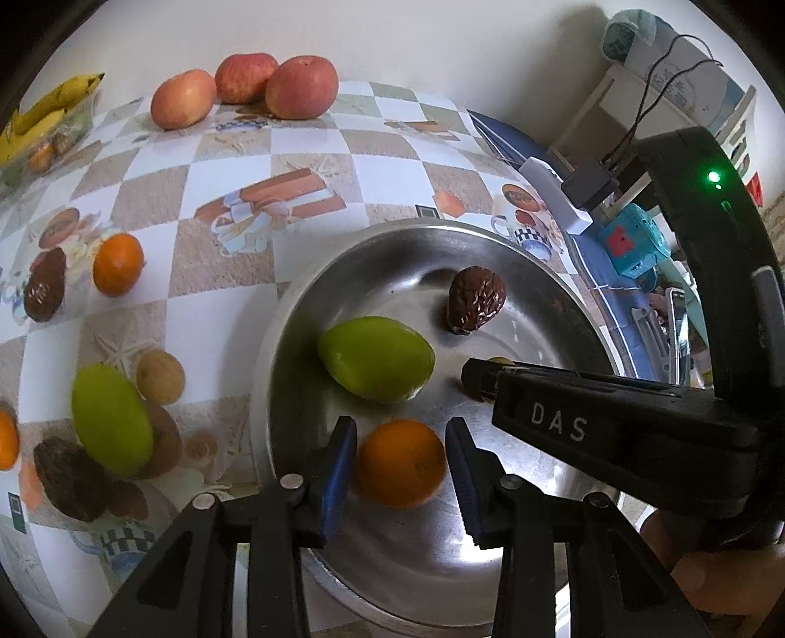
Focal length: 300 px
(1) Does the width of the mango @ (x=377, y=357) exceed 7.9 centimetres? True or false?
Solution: False
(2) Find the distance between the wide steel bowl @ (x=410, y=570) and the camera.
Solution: Roughly 11.5 centimetres
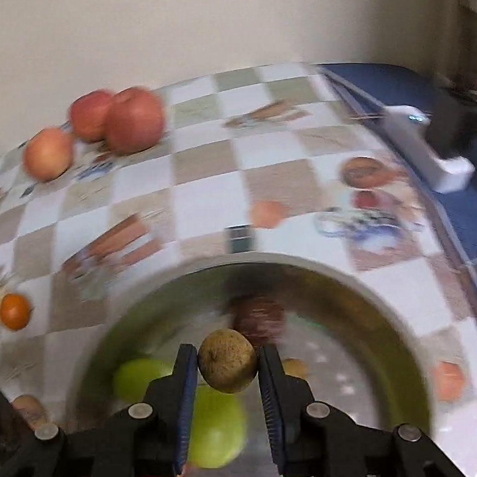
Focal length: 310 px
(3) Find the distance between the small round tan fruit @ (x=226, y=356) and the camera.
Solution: Roughly 11.8 centimetres
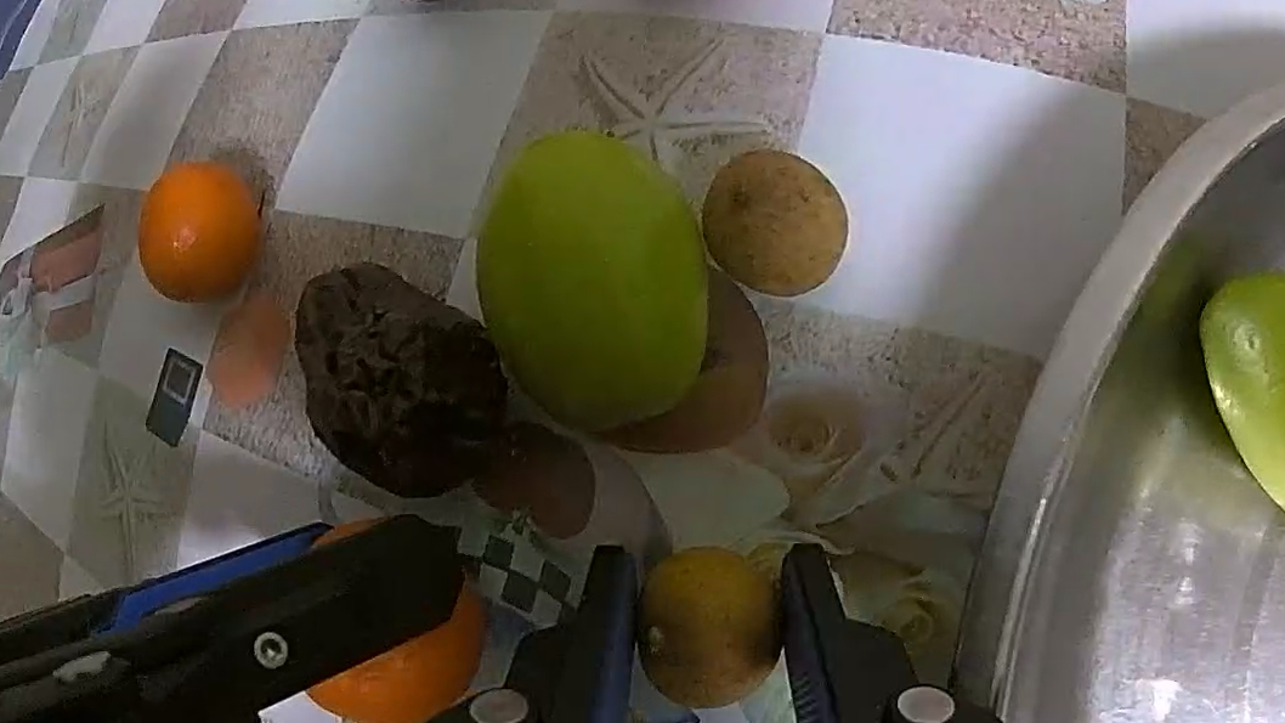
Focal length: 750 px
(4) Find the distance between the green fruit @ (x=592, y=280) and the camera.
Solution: Roughly 11.1 centimetres
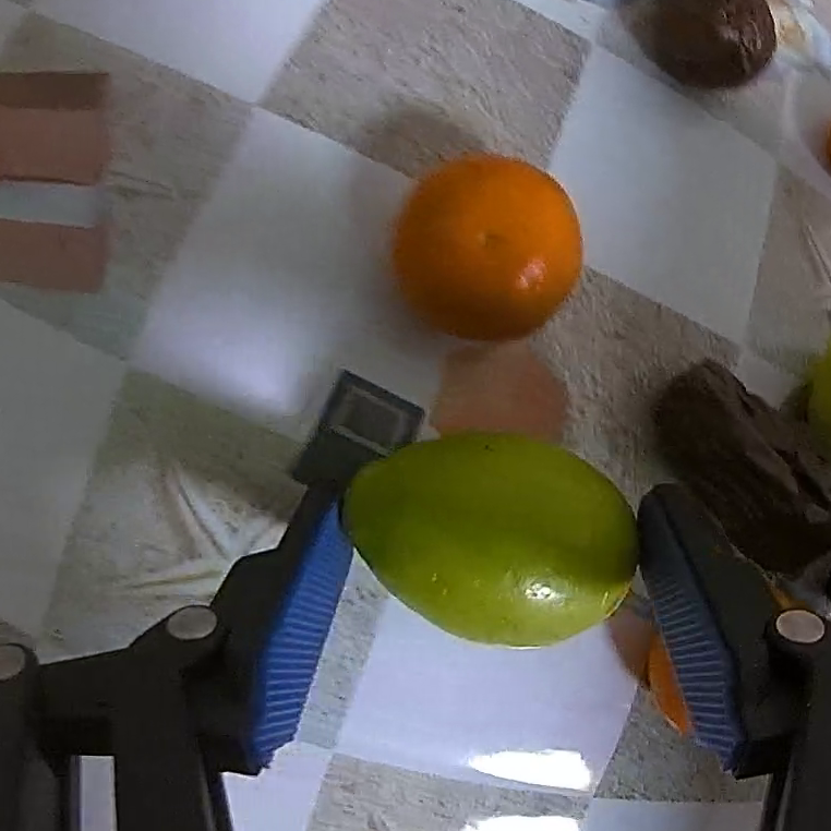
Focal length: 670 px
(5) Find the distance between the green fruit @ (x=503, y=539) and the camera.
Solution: Roughly 10.0 centimetres
